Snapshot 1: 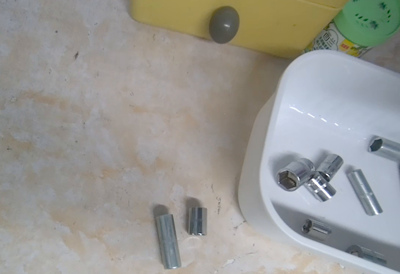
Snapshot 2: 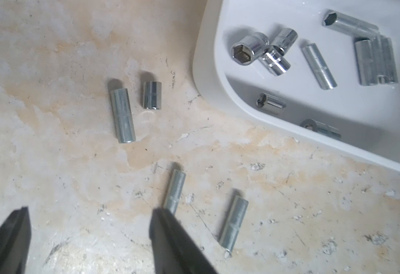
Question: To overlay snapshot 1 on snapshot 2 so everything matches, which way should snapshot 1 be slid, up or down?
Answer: up

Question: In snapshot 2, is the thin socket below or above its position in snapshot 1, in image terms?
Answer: above

